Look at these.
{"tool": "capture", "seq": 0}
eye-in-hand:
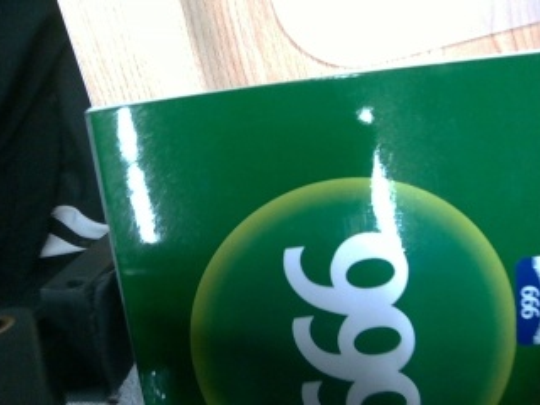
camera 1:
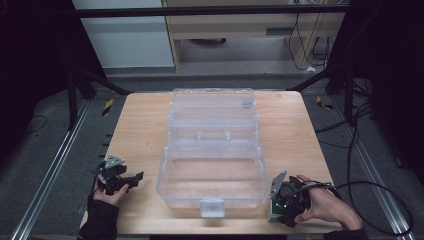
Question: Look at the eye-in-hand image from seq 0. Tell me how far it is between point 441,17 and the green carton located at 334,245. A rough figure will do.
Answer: 115 mm

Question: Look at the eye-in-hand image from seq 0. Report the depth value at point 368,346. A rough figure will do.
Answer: 61 mm

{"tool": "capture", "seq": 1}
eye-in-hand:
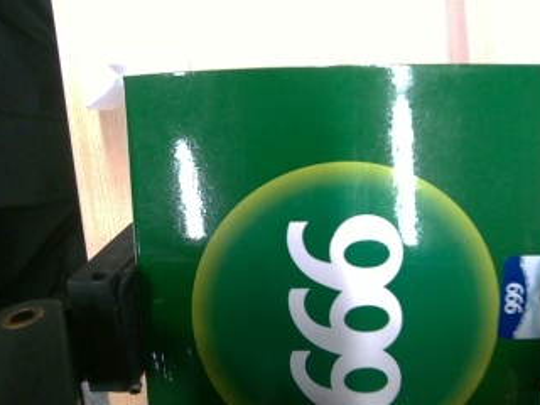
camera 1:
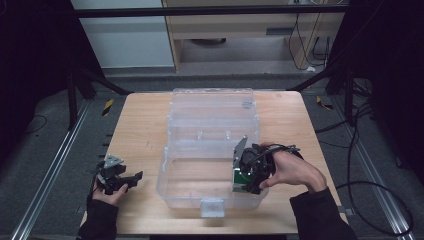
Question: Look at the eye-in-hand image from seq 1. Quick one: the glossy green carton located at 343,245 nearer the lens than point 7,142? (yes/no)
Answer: yes

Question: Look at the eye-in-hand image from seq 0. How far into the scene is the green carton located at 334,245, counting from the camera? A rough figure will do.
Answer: 59 mm

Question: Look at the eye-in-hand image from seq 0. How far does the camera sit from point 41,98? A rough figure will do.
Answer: 208 mm

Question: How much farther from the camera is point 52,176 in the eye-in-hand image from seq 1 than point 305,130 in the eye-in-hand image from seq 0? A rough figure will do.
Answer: 197 mm

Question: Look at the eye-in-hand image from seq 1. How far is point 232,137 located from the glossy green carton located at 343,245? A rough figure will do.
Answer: 28 mm

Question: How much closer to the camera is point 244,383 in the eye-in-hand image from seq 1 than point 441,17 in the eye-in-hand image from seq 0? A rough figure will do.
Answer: 56 mm

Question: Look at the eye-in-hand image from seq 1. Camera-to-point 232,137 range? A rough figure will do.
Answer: 66 mm

